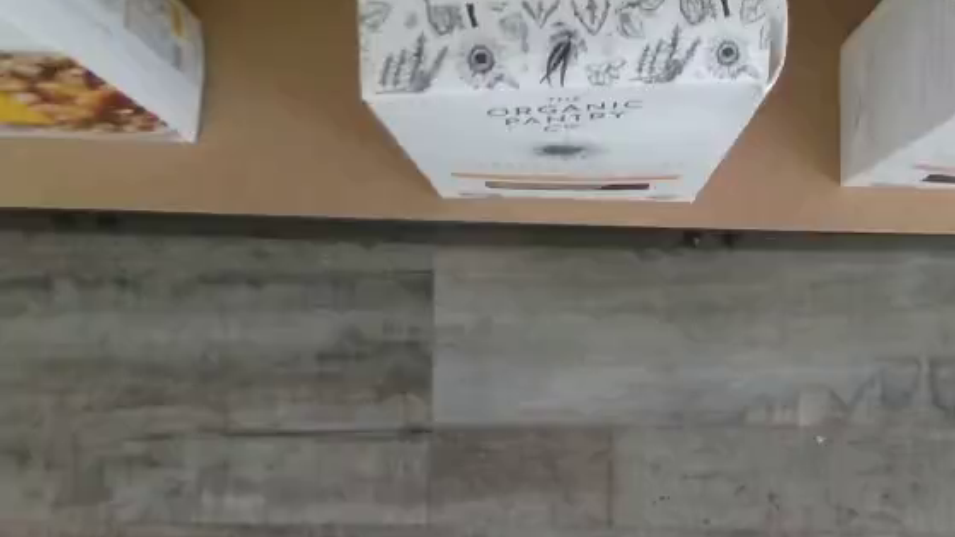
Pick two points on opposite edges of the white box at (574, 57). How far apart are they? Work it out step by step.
Actual size ≈ 12.1 cm
Endpoints: (363, 57), (783, 57)
Size in pixels = 783 - 363 = 420 px
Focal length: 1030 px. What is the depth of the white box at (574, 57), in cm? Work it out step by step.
Depth = focal length * actual size / size in pixels = 1030 * 12.1 / 420 = 29.7 cm
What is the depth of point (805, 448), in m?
0.545
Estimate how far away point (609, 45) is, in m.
0.295
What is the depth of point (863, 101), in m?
0.438
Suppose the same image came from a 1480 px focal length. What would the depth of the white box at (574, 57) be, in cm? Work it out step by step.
Depth = focal length * actual size / size in pixels = 1480 * 12.1 / 420 = 42.6 cm
